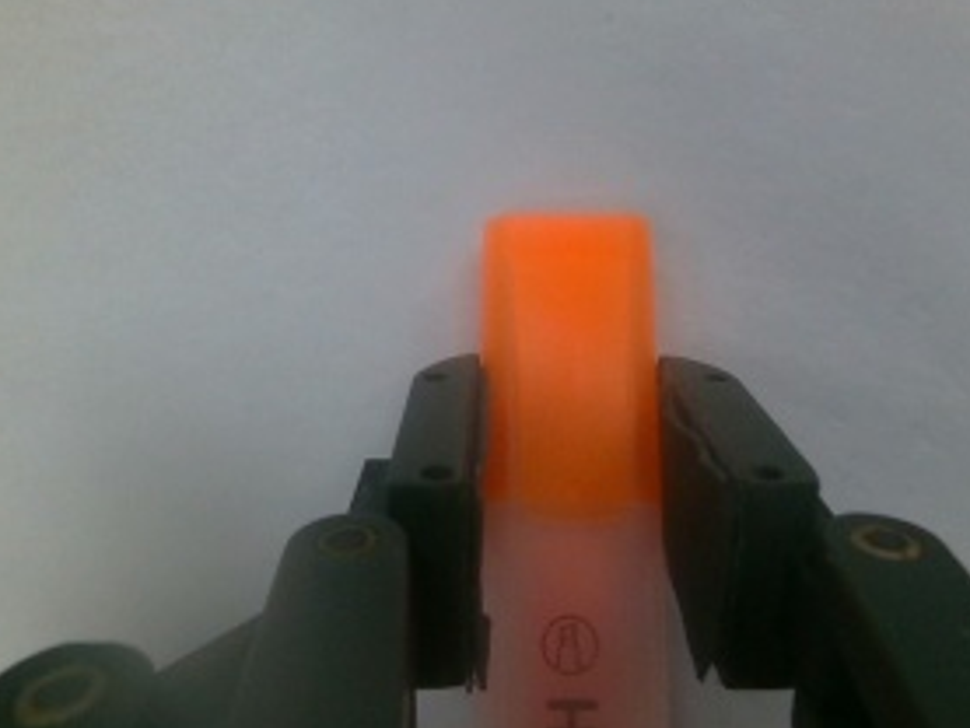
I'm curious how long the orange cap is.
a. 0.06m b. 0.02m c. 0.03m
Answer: c
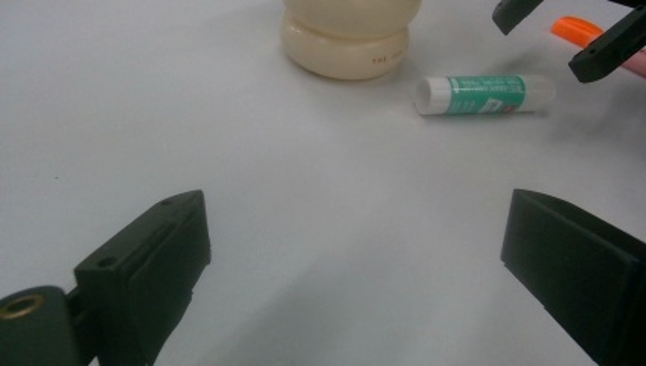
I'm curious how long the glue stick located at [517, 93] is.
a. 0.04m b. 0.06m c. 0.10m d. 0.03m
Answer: c
